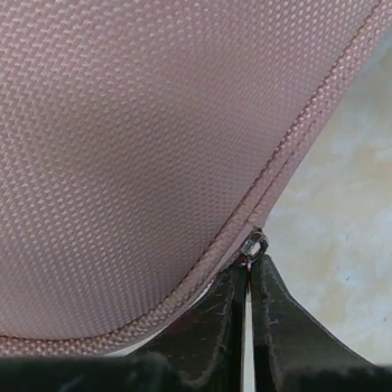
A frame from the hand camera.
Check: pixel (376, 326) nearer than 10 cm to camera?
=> No
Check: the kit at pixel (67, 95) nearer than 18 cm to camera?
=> Yes
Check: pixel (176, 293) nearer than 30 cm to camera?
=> Yes
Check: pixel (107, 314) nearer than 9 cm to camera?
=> No
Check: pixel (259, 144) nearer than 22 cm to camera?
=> Yes
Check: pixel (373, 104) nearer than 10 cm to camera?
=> No
